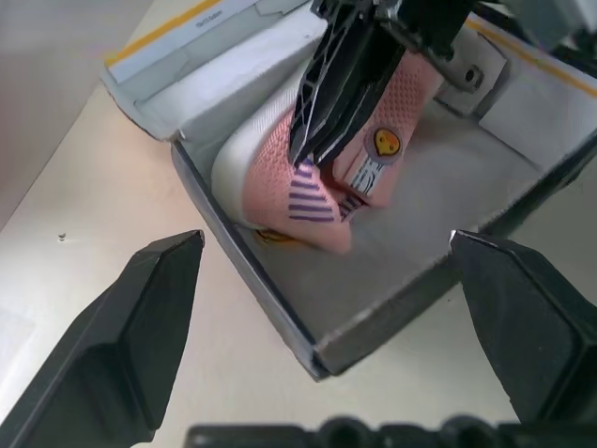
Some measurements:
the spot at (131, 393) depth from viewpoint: 6.4 cm
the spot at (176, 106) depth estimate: 19.7 cm
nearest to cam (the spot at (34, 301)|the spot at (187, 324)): The spot at (187, 324)
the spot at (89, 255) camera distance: 22.4 cm
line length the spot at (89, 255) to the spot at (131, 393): 18.7 cm
